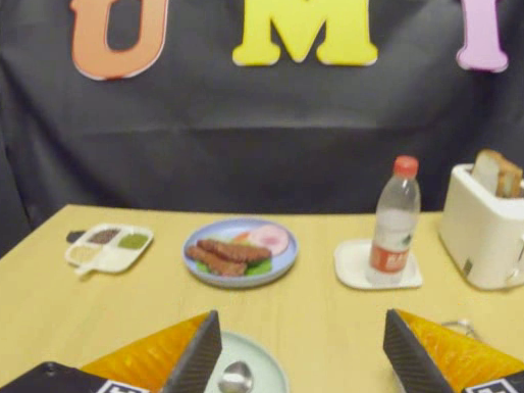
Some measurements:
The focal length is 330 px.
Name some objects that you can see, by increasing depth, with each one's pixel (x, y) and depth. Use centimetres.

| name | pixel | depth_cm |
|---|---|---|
| clear plastic bottle | [398, 210] | 42.8 |
| bread slice | [492, 170] | 47.9 |
| brown sausage | [229, 251] | 52.6 |
| white divided sauce dish | [103, 247] | 53.7 |
| blue oval plate | [225, 230] | 63.4 |

